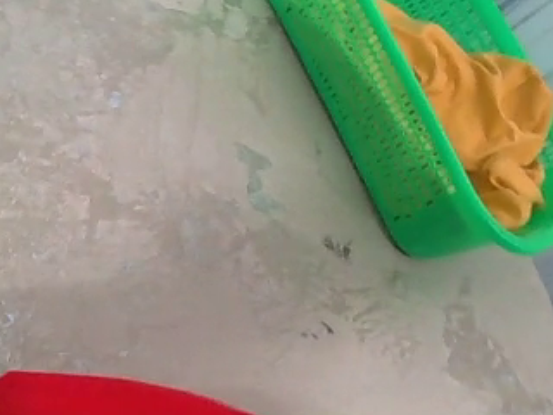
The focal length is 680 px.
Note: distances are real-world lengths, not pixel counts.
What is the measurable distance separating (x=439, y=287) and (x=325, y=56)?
219 millimetres

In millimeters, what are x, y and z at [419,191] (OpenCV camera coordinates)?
(109, -12, 525)

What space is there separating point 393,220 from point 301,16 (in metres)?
0.189

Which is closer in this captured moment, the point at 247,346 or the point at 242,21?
the point at 247,346

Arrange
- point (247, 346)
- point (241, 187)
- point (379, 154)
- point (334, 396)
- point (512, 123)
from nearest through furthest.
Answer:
point (247, 346) < point (334, 396) < point (241, 187) < point (379, 154) < point (512, 123)

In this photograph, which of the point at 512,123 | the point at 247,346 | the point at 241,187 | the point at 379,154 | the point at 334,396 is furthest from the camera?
the point at 512,123

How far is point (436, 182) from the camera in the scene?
0.511 meters

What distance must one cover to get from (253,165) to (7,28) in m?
0.187

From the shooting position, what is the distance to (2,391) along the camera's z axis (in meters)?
0.269

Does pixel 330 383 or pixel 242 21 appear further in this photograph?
pixel 242 21

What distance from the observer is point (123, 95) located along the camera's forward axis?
439 millimetres

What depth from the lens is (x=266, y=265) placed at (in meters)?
0.452

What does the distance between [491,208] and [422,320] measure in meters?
0.108

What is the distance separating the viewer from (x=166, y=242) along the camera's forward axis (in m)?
0.404

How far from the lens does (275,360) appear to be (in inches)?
16.41

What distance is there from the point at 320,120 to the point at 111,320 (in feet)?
0.967

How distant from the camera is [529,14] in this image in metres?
0.815

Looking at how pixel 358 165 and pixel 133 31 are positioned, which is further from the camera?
pixel 358 165

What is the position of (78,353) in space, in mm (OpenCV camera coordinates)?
(-99, 73, 330)

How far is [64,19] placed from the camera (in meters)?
0.437

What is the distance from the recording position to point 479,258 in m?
0.659

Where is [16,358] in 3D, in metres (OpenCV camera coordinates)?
(-0.122, 0.071, 0.307)

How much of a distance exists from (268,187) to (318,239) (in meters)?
0.054
